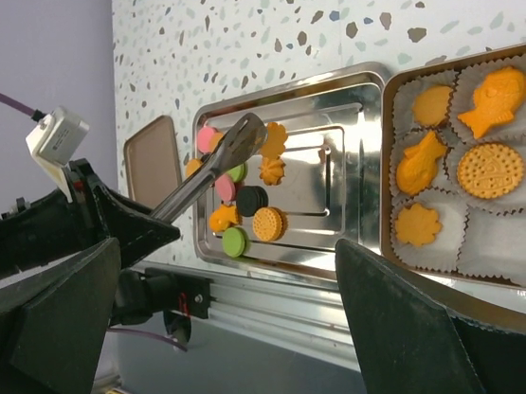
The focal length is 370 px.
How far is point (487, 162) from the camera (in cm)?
31.6
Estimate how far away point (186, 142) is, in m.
0.67
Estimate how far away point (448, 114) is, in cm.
33.4
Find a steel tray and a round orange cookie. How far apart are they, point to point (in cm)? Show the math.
Steel tray: pixel (329, 112), depth ≈ 45.4 cm
Round orange cookie: pixel (491, 169), depth ≈ 31.5 cm
Difference in the image plane ≈ 13.1 cm
Depth difference = 45.4 - 31.5 = 13.9 cm
Total distance = √(difference in the image plane² + depth difference²) = √(13.1² + 13.9²) = 19.1 cm
